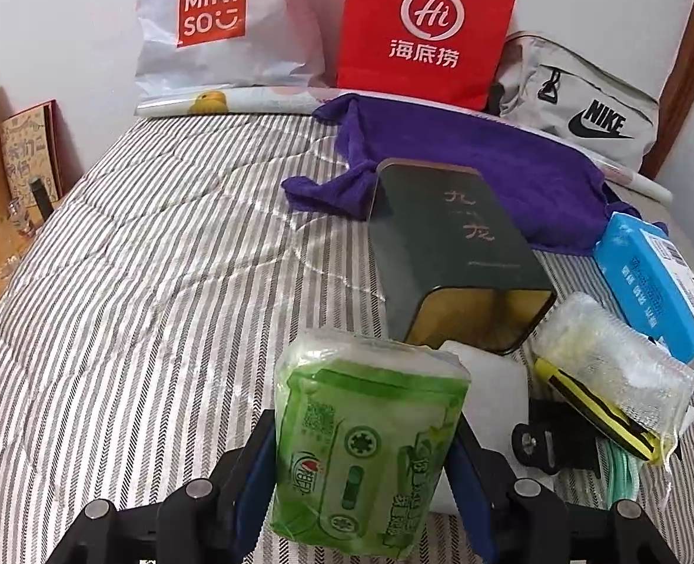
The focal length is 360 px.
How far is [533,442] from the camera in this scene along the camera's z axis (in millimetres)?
139

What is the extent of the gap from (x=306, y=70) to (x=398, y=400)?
46.4cm

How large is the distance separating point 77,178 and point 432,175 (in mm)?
768

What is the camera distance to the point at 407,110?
40.1 centimetres

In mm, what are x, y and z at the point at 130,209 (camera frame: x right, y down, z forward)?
(-189, -69, 272)

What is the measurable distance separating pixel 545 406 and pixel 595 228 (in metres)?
0.199

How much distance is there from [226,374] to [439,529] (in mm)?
135

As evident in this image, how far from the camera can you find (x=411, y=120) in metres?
0.402

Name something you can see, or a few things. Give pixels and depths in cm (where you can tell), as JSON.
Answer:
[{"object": "grey Nike bag", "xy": [573, 93], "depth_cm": 42.9}, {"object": "green tissue pack", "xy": [368, 441], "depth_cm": 8.9}, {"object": "dark green tin", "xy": [457, 253], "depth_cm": 17.1}, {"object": "striped bed", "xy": [132, 301], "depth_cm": 20.5}, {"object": "white Miniso bag", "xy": [227, 12]}, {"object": "red paper bag", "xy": [427, 17]}]

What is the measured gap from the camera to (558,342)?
7.01 inches

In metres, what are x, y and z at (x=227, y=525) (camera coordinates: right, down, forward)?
(-0.027, 0.051, 0.062)

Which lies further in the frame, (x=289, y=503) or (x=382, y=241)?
(x=382, y=241)

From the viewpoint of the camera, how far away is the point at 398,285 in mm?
197

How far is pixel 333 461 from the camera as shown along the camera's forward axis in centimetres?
8.9

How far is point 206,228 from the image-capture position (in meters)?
0.259

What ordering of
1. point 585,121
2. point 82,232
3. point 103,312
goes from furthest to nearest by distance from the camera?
point 585,121 > point 82,232 > point 103,312

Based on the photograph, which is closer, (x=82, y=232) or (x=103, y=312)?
(x=103, y=312)

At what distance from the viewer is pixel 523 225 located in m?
0.277
